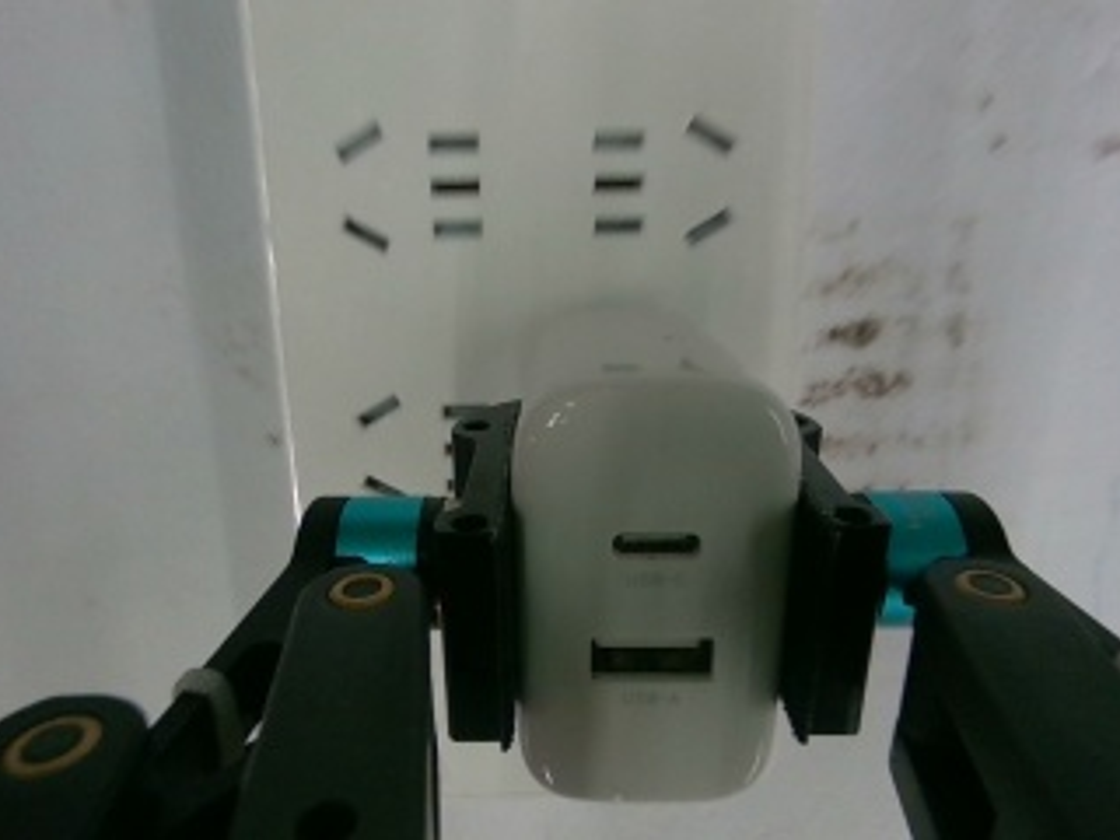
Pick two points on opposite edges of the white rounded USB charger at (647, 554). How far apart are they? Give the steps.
Real size ≈ 2.9 cm
Edge pixels: (523, 554), (789, 554)
Size in pixels = 789 − 523 = 266 px
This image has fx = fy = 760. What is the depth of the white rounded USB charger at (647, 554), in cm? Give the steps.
Distance from the camera = focal length × real size / size in pixels = 760 × 2.9 / 266 = 8.3 cm
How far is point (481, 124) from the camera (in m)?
0.115
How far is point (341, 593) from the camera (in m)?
0.070
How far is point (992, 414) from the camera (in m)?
0.159
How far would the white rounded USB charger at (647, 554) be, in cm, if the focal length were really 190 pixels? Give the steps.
Distance from the camera = focal length × real size / size in pixels = 190 × 2.9 / 266 = 2.1 cm
